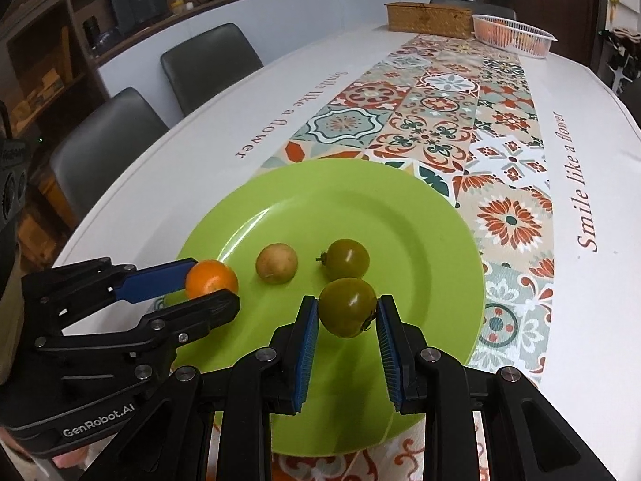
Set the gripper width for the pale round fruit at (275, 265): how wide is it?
Somewhere near 2.8 cm.

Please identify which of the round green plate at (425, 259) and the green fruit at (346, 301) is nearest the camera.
The green fruit is nearer the lens.

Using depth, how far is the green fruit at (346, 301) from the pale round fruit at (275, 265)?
7.0 cm or so.

